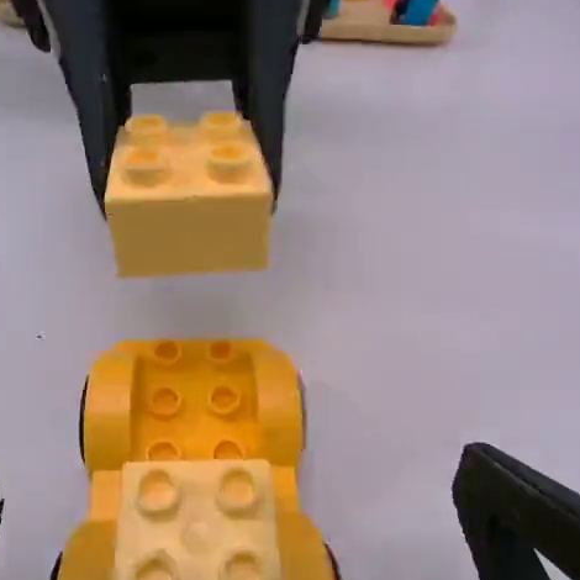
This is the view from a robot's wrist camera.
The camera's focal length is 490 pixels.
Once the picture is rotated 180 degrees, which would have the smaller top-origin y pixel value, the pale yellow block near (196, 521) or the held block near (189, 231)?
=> the pale yellow block
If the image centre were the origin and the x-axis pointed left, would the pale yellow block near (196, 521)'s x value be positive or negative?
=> positive
